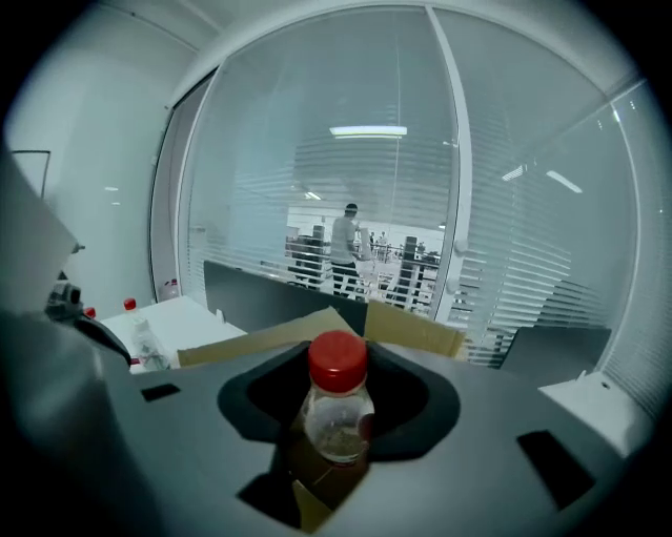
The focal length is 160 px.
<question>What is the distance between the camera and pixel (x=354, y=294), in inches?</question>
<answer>17.7 inches</answer>
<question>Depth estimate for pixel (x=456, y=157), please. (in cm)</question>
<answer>28.7 centimetres</answer>
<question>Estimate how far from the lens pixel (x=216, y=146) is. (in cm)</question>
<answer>53.9 centimetres</answer>
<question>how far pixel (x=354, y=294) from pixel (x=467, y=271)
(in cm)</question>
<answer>30.3 centimetres</answer>
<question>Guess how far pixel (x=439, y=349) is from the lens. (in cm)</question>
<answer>20.9 centimetres</answer>
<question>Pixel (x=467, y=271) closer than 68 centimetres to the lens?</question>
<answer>yes</answer>
